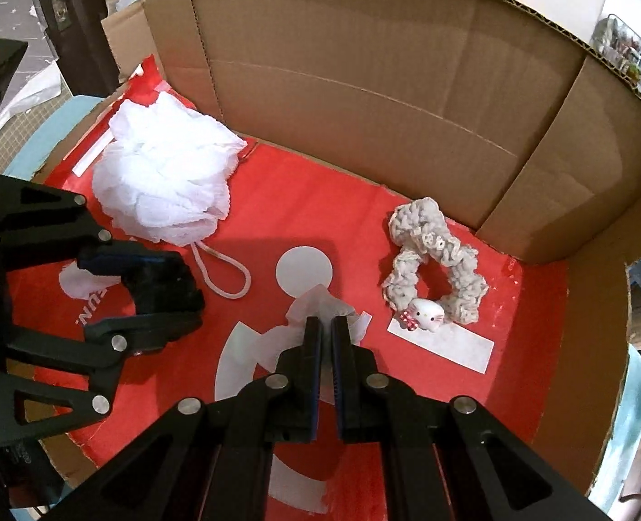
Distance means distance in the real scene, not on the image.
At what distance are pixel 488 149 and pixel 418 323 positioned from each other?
0.096 m

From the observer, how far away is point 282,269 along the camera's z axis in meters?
0.157

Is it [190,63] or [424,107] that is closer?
[424,107]

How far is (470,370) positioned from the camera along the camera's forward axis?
133 mm

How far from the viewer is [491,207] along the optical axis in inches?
5.55

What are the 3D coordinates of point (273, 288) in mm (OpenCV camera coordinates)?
(-26, 16, 153)

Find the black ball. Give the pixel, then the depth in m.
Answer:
(167,286), 0.124 m

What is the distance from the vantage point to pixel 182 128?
0.437 feet

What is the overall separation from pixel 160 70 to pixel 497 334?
0.326 m

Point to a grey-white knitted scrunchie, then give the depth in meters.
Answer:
(438,255), 0.126 meters

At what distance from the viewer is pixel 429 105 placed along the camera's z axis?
0.114 metres

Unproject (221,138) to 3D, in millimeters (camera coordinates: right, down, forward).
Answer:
(-60, -72, 149)

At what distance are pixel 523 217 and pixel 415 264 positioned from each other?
7.3 cm

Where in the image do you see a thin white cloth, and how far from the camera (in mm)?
(312, 306), 141 mm

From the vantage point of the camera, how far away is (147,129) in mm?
125

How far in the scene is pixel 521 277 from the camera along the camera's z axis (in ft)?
0.502

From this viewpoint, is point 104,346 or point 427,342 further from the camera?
point 427,342

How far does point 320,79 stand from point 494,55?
3.66 inches

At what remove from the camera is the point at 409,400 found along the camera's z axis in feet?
0.227

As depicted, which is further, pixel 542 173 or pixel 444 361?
pixel 444 361

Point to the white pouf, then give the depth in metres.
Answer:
(162,190), 0.132 metres
